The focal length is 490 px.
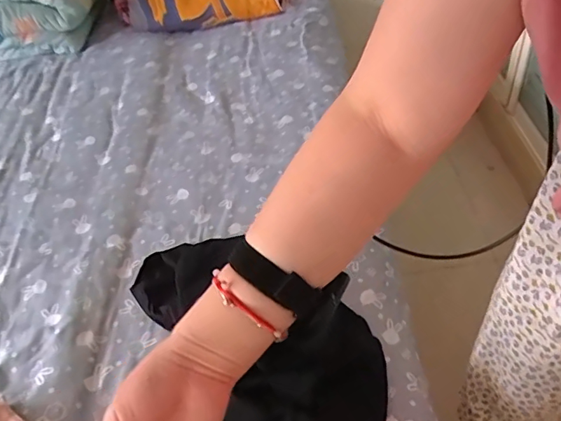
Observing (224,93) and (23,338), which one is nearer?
(23,338)

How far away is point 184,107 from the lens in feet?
4.250

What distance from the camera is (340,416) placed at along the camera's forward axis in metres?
0.626

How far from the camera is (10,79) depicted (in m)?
1.448

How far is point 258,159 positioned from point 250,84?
340 mm

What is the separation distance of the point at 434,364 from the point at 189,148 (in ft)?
2.722

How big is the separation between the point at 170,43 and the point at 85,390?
1114 millimetres

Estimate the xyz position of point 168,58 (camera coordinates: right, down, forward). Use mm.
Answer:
(-328, -452, 1499)

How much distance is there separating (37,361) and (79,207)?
1.147 ft

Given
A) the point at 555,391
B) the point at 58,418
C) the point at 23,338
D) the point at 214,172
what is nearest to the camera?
the point at 555,391

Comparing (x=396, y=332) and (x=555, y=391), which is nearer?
(x=555, y=391)

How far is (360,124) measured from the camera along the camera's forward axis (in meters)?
0.331

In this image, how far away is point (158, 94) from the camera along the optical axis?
136.4 centimetres

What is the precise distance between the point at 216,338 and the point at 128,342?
51.6cm

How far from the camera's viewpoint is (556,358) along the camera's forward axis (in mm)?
530

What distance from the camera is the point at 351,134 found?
1.095 ft

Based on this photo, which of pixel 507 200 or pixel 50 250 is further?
pixel 507 200

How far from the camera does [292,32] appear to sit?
1499mm

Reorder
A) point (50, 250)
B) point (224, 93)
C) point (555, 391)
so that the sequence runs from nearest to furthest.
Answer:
point (555, 391), point (50, 250), point (224, 93)

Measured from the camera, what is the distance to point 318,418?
619 mm

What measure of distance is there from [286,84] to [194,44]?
40.9 centimetres

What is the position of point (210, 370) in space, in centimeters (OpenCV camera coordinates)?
(-4.9, 11.5, 35.5)

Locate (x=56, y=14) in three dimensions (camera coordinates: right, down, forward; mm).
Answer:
(-638, -563, 1475)
